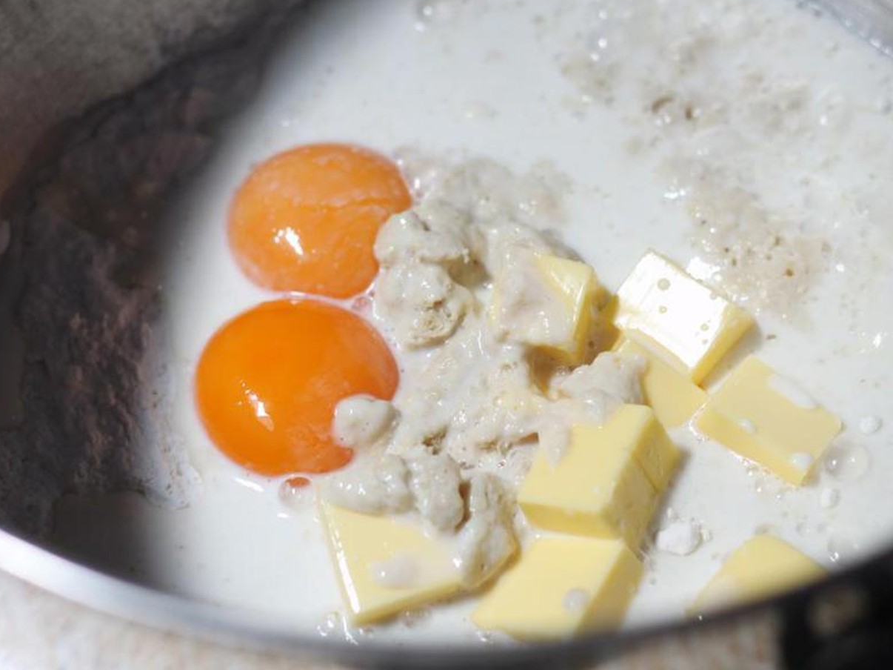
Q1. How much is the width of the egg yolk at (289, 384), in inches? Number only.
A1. 1.5

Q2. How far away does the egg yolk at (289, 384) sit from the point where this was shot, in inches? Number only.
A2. 14.8

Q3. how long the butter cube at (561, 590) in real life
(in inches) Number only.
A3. 1.2

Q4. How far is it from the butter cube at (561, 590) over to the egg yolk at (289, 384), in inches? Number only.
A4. 2.7

